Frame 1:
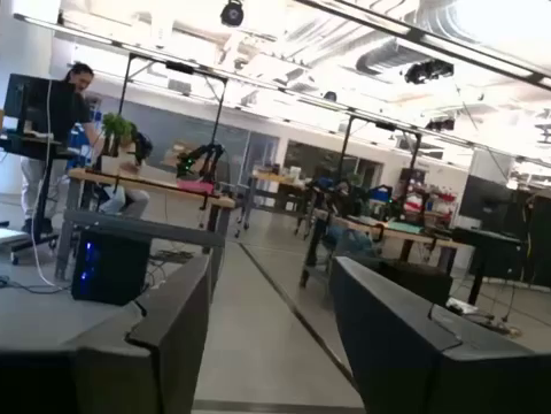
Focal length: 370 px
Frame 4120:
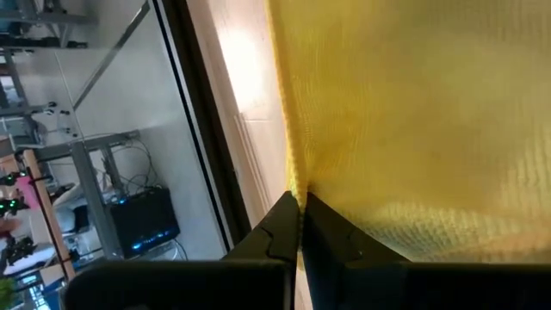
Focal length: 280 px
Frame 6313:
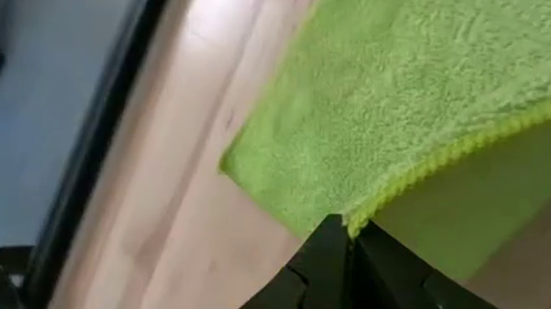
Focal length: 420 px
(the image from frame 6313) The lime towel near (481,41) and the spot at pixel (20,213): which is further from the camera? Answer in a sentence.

The spot at pixel (20,213) sits farther back.

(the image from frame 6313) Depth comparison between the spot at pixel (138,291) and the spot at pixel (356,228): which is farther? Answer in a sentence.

The spot at pixel (138,291) is the more distant one.

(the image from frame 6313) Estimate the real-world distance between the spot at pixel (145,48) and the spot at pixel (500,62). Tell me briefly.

Looks like 0.26 m.

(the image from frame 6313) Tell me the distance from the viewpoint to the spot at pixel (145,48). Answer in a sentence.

I'd say 0.34 m.

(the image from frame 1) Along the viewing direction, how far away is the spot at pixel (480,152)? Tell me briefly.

Approximately 4.95 m.

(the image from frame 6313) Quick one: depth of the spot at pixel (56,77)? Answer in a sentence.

The camera is 2.14 m from the spot at pixel (56,77).

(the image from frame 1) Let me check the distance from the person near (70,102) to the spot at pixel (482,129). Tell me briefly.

roughly 4.87 m

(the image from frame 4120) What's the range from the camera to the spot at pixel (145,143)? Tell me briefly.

Maybe 2.43 m.

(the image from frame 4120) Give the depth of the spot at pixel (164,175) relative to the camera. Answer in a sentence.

The camera is 2.35 m from the spot at pixel (164,175).

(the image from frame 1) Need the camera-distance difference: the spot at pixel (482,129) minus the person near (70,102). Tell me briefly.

Roughly 2.02 m farther from the camera.

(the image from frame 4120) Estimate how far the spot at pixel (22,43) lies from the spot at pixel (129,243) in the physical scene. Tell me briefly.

Around 2.50 m.

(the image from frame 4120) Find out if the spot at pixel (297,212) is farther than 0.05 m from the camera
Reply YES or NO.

YES

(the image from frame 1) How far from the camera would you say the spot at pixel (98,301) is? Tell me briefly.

2.38 m or so.

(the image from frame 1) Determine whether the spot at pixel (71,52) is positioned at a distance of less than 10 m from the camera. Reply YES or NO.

YES

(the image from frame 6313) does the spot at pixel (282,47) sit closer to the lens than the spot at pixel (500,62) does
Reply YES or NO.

NO

